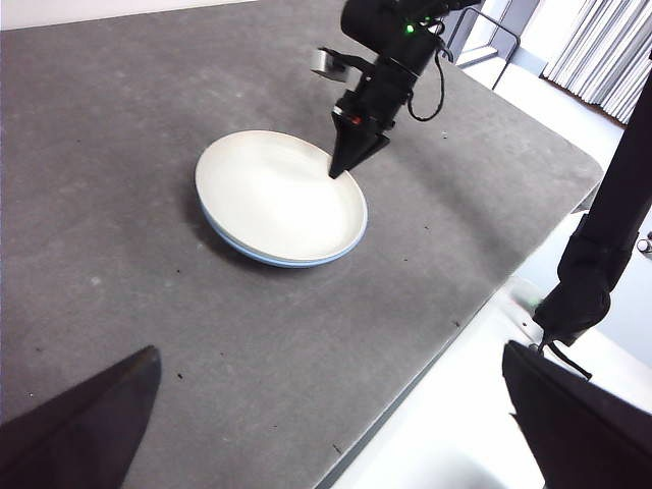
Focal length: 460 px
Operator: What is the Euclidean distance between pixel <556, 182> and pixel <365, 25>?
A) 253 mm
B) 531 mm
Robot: B)
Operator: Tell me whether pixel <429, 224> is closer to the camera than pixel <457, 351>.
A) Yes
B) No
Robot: B)
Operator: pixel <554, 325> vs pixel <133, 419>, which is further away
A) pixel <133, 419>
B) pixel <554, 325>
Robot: B)
